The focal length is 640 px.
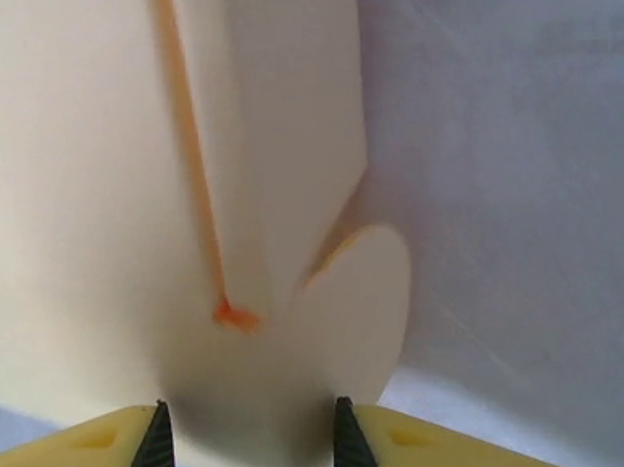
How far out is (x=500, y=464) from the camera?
0.074m

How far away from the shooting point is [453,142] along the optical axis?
98mm

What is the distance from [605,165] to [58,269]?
83 millimetres

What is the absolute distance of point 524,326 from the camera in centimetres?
10.0

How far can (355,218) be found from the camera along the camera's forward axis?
0.102m

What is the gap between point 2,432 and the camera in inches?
6.03

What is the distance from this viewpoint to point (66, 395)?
0.111 meters

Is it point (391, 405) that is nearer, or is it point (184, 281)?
point (184, 281)

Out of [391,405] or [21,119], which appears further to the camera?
[391,405]

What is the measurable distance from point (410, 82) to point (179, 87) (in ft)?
0.126

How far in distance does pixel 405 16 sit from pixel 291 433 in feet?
0.211

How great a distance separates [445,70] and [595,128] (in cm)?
2.2

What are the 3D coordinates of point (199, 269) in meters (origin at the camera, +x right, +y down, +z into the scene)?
(-0.016, 0.005, 0.086)

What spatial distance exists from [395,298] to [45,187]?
5.9 cm

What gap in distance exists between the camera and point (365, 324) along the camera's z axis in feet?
0.333

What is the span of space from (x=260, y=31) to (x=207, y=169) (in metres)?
0.019

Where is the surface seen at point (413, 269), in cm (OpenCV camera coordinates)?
(1.6, 0.6, 10.5)

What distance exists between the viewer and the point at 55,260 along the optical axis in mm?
98

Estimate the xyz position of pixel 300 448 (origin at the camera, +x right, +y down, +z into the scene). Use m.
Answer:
(-0.002, 0.031, 0.094)

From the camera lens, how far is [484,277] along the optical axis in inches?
3.98
